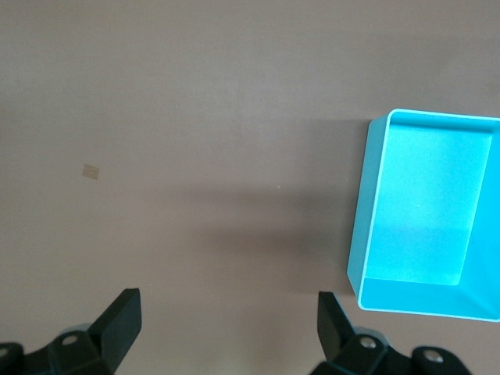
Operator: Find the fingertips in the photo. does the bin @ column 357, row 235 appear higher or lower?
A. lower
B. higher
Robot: B
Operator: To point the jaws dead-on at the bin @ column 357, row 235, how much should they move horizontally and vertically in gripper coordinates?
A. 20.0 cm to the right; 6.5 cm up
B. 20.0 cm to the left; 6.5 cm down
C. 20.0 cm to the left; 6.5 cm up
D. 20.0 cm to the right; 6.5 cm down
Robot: D
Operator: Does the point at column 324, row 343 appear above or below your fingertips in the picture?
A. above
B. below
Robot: B
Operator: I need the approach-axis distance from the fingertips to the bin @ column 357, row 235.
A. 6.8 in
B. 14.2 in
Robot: B
